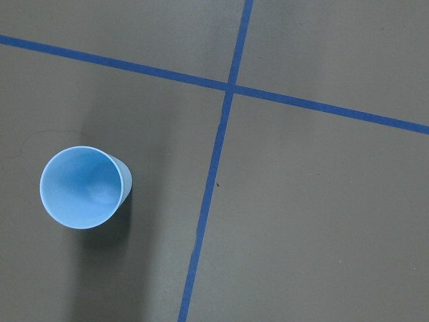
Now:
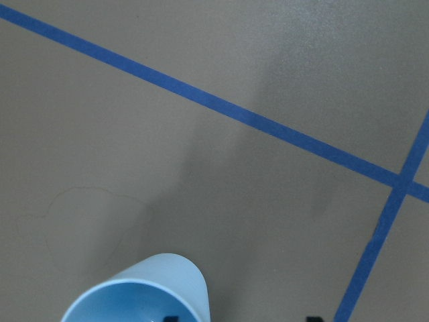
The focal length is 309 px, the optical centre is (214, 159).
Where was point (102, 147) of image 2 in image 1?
[47, 104]
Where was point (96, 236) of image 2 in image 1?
hidden
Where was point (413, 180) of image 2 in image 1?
[236, 84]
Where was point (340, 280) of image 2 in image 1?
[207, 150]
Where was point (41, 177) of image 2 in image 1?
[11, 131]
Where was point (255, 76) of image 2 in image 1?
[132, 41]
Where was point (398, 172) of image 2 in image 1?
[226, 81]
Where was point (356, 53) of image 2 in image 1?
[188, 17]
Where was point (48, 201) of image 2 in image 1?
[19, 145]
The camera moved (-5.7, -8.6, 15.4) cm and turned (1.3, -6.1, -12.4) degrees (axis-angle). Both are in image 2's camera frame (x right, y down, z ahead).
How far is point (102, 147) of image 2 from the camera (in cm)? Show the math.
In image 1: (47, 104)
Lens distortion: small
With the camera's turn undone = (47, 104) rotated by (-1.3, 6.1, 12.4) degrees = (102, 84)
Disparity in y = 84 - 147 = -63 px
Pixels from centre = 84 - 159 = -75 px
Depth = (focal length * move down - pixels from centre * move ahead) / disparity = (309 * (-8.6) - (-75) * 15.4) / (-63) = (-2657.4 - (-1155)) / (-63) = -1502.4 / (-63) = 23.8 cm
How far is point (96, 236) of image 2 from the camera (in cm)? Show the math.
In image 1: hidden, so can't triangulate
Depth: about 23.2 cm
